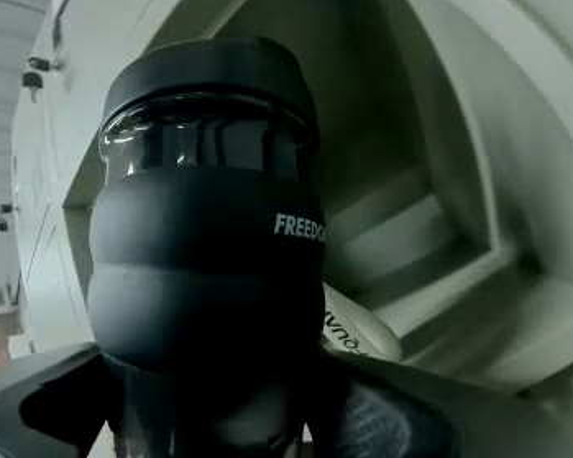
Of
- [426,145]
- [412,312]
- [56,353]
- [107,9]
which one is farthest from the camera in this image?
[412,312]

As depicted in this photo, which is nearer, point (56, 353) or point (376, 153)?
point (56, 353)

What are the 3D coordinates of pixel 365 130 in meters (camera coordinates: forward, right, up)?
(0.434, 0.144, 0.169)

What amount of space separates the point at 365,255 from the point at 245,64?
42.3 cm

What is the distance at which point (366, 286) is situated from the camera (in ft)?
1.503

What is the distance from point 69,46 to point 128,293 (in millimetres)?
288

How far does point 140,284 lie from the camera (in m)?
0.067

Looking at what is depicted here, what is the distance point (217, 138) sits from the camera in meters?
0.074

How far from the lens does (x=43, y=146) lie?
0.190 meters

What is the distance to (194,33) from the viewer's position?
10.6cm

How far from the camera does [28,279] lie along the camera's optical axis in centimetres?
25.8

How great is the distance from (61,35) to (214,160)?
1.139ft

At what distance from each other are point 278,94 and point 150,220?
2.46 inches

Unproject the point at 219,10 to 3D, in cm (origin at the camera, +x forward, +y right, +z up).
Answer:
(10.1, -2.7, 11.4)

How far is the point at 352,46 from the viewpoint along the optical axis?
22.6cm

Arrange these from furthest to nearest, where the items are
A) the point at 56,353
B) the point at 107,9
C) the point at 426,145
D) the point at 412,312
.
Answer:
the point at 412,312, the point at 426,145, the point at 107,9, the point at 56,353

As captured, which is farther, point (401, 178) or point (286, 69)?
point (401, 178)

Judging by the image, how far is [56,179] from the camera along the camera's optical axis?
0.540ft

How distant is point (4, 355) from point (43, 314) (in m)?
4.971

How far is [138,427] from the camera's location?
0.069m

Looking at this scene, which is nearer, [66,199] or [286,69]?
[286,69]

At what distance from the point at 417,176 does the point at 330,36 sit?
0.286 metres

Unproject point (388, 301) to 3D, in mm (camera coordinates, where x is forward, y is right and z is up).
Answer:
(441, 181, -124)
